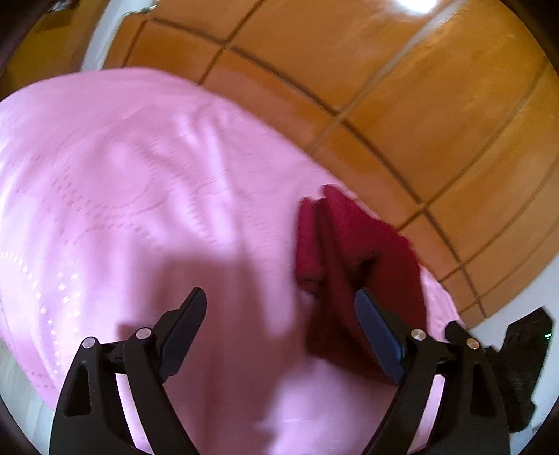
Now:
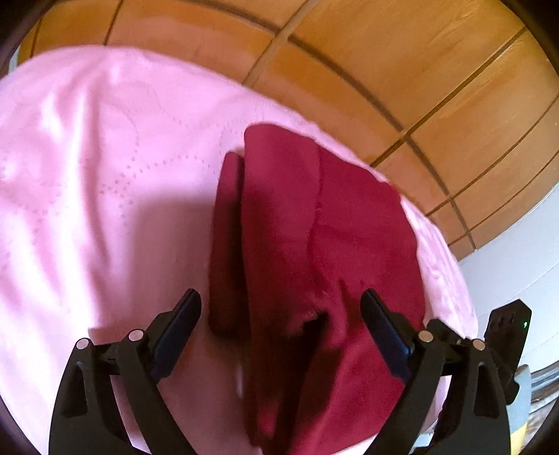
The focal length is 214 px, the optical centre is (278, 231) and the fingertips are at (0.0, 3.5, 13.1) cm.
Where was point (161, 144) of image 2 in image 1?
[263, 180]
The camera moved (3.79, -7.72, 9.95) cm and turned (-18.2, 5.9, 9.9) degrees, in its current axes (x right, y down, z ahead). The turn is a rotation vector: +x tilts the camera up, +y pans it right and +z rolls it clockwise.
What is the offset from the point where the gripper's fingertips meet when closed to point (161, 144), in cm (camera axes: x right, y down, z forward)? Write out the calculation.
In image 1: (263, 180)
Lens distortion: too large to triangulate
Depth by eye ≈ 16.8 cm
Right of the camera ≈ -11.1 cm
Down from the camera ≈ -8.2 cm
Offset = (right, down, depth) − fingertips = (-11.1, -8.2, 16.8) − (0.0, 3.5, 13.1) = (-11.1, -11.7, 3.7) cm
Between the fingers? no
